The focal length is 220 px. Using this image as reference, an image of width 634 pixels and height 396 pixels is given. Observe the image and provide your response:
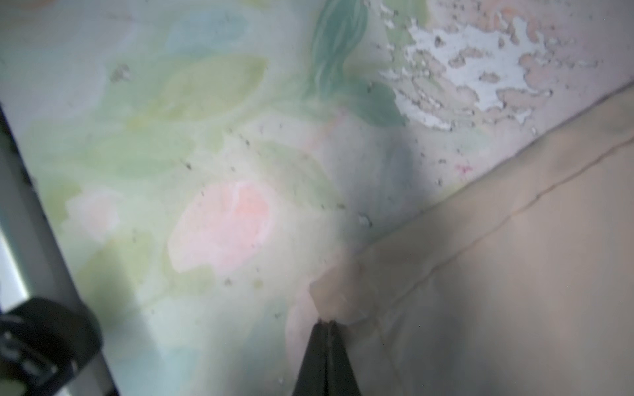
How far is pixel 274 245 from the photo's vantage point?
0.318ft

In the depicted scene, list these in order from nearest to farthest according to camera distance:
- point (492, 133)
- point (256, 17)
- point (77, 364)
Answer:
point (77, 364), point (256, 17), point (492, 133)

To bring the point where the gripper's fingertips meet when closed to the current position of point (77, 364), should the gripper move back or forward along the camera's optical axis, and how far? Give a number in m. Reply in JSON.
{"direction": "back", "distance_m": 0.018}

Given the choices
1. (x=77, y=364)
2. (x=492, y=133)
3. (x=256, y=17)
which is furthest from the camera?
(x=492, y=133)

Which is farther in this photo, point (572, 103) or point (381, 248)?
point (572, 103)

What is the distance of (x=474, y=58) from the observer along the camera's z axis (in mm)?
124

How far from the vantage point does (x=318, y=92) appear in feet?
0.346

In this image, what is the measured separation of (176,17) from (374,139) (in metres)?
0.100

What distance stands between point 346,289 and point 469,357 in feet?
0.229

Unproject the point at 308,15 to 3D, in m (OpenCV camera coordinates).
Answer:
(-0.007, -0.086, 0.107)

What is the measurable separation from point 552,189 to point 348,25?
141mm

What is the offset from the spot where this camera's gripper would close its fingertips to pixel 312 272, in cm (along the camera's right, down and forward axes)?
(-0.3, -2.3, 0.5)

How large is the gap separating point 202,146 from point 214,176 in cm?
1.3

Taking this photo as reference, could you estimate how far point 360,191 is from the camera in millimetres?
106

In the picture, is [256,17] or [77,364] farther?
[256,17]

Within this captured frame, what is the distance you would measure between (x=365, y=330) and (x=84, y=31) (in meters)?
0.164

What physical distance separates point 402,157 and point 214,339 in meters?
0.112

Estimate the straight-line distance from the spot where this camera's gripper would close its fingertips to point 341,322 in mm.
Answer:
11

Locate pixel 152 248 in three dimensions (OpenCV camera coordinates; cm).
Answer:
(-6.7, 1.6, 8.8)

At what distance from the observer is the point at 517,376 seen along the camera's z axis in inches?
4.43

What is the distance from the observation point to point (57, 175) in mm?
84

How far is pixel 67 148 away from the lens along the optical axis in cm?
8.5

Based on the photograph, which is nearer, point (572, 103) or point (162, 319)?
point (162, 319)

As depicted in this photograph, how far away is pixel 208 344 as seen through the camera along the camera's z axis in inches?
3.51

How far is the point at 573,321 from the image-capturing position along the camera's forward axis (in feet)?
0.398

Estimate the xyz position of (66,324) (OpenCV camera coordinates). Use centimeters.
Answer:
(-8.7, 3.8, 7.6)

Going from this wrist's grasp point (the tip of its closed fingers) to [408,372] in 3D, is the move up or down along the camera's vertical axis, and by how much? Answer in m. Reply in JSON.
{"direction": "down", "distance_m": 0.021}
